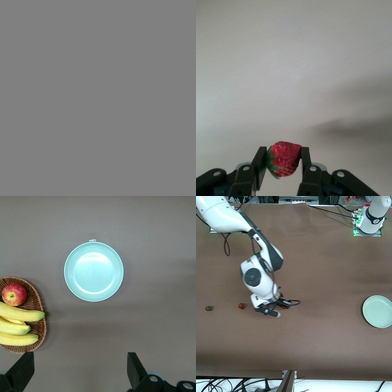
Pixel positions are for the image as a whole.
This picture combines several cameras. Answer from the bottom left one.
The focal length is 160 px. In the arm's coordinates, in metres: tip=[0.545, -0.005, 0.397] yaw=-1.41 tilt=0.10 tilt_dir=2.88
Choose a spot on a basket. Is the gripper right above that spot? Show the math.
Basket: pixel (36, 306)
Going straight down, the gripper lands at: (92, 293)
Gap right in the image ≈ -0.194 m
Gap up in the image ≈ -0.038 m
Image right, in the arm's axes = (cos(yaw), sin(yaw)) = (cos(-1.41), sin(-1.41)) = (0.160, -0.987)
Image up, in the arm's axes = (-sin(yaw), cos(yaw)) = (0.987, 0.160)
Move = gap right * image right + gap up * image up = -0.194 * (0.160, -0.987) + (-0.038) * (0.987, 0.160) = (-0.069, 0.185) m
New position = tip + move = (0.545, -0.005) + (-0.069, 0.185) = (0.476, 0.180) m
Distance to move = sqrt((-0.069)^2 + 0.185^2) = 0.197 m
Lined up (within 0.02 m)? 0.197 >= 0.02, so no
